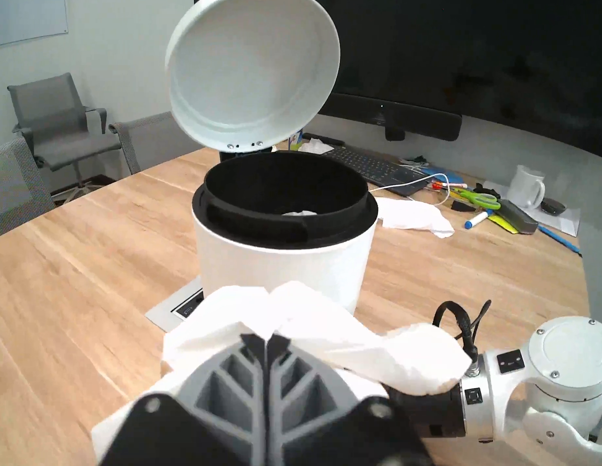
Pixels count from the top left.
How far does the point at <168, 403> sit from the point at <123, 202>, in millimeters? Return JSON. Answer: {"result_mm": 810}
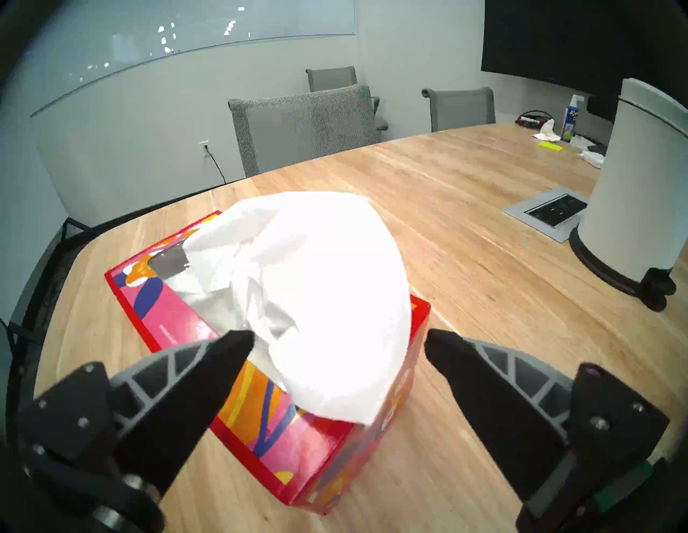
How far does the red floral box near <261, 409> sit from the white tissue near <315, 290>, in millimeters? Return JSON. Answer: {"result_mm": 59}
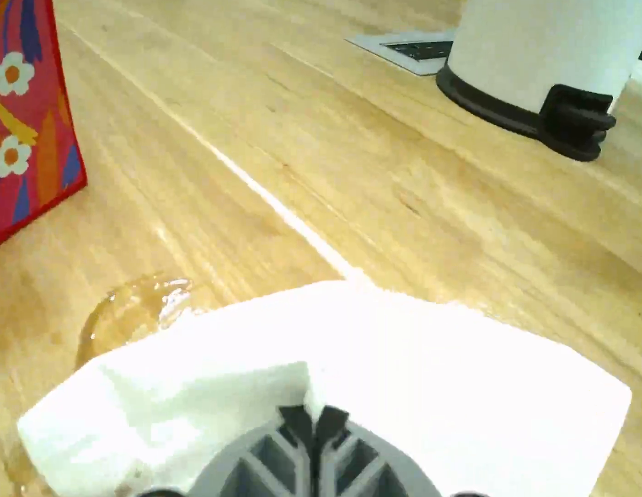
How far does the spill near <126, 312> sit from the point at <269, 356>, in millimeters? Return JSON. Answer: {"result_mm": 88}
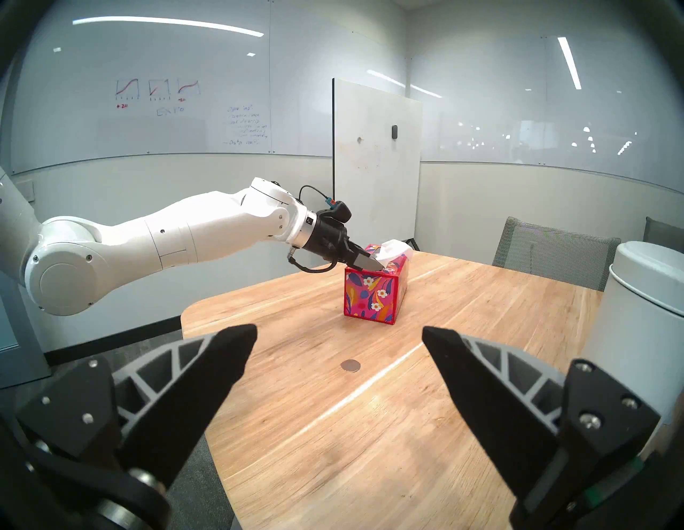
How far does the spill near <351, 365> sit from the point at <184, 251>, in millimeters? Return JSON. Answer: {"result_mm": 332}
